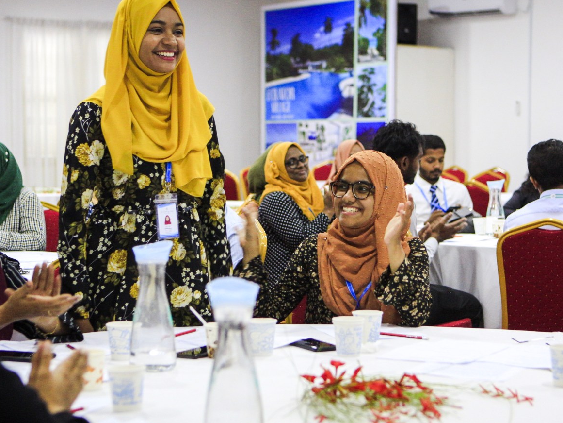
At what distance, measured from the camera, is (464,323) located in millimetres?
3693

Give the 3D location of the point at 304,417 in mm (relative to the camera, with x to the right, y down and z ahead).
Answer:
(41, 366, 1507)

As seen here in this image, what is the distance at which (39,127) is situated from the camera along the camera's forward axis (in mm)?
9866

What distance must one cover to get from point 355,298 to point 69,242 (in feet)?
2.88

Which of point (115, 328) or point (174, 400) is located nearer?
point (174, 400)

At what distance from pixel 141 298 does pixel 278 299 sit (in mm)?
996

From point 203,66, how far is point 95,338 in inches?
351

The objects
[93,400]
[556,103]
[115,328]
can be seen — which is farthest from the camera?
[556,103]

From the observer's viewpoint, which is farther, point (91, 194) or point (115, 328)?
point (91, 194)

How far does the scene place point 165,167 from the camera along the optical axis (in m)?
2.63

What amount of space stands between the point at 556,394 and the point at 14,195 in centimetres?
281

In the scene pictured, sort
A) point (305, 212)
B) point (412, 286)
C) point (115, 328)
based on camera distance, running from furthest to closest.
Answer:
point (305, 212) > point (412, 286) > point (115, 328)

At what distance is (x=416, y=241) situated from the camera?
265cm

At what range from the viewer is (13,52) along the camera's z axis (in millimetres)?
9731

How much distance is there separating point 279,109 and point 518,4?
10.0ft

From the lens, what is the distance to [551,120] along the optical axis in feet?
28.9

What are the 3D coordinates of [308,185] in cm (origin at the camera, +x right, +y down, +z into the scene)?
(16, -16, 518)

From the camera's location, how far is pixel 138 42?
270cm

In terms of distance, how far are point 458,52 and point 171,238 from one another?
760cm

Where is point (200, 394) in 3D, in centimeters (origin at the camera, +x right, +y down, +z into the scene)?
(-16, 36, 168)

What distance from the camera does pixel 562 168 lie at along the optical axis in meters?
4.05

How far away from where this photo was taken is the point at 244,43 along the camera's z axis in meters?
11.2

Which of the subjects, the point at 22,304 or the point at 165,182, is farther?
the point at 165,182
